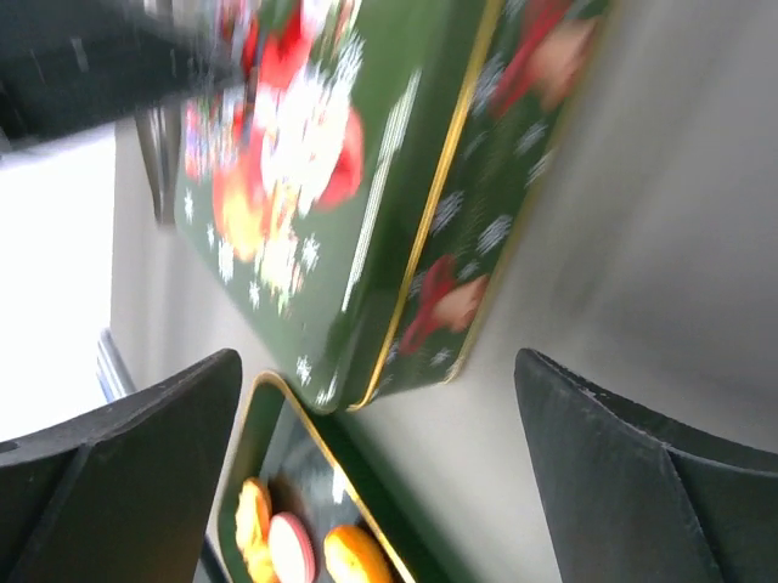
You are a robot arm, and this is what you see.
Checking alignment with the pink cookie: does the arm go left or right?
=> Hmm, left.
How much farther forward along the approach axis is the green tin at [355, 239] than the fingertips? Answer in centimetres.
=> About 1.9 cm.
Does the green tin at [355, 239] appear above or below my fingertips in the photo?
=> In the photo, the green tin at [355, 239] is above the fingertips.
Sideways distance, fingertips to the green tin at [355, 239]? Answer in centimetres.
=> Probably 0.6 cm left.
